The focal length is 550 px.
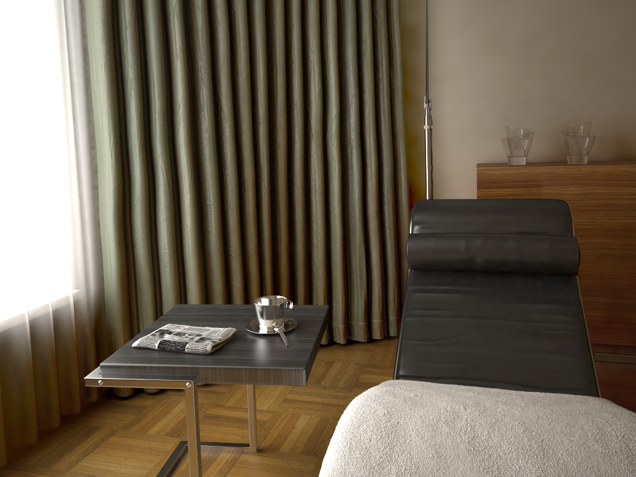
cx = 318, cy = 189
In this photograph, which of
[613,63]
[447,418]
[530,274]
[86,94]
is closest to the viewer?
[447,418]

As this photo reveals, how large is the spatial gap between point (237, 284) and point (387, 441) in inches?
60.5

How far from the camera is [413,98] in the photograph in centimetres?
305

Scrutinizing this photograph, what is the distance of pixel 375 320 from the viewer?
2.82 metres

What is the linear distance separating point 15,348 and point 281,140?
1356 millimetres

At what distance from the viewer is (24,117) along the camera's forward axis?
1901mm

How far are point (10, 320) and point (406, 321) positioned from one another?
4.37ft

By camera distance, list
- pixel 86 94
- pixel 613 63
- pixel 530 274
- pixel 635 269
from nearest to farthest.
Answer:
pixel 530 274, pixel 86 94, pixel 635 269, pixel 613 63

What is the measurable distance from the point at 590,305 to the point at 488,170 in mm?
759

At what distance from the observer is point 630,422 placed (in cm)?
102

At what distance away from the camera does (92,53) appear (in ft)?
7.12

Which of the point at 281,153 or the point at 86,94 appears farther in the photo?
the point at 281,153

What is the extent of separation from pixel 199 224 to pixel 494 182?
1360mm

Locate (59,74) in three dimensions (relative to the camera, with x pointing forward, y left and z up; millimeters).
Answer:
(2087, 984, 437)

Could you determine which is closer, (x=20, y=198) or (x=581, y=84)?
(x=20, y=198)

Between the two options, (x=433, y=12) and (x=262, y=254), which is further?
(x=433, y=12)

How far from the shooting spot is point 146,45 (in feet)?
7.34

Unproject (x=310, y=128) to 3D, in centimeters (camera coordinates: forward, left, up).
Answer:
(268, 3, 29)

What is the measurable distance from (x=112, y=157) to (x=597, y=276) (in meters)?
2.16

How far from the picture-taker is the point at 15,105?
1.88 m

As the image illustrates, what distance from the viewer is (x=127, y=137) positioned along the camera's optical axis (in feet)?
7.34

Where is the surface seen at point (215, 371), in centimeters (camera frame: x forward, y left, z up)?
(132, 25, -44)

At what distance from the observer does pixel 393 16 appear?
2820 millimetres
